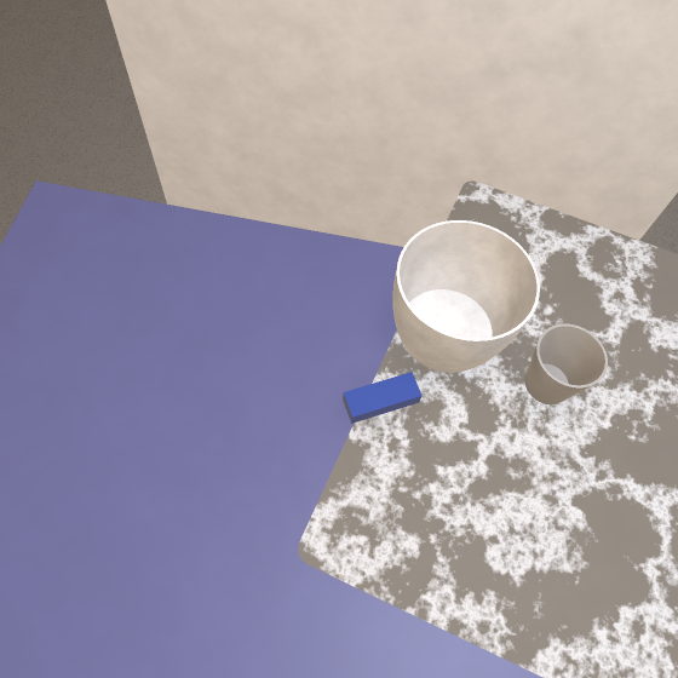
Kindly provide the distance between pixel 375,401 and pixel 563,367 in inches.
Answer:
Approximately 10in
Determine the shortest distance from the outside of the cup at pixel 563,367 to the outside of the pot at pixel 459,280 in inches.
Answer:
Approximately 1in
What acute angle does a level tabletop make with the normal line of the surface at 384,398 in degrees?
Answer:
Approximately 89°
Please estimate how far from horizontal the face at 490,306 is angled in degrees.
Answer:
Approximately 72°
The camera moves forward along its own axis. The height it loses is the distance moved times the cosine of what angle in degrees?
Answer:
Approximately 28°
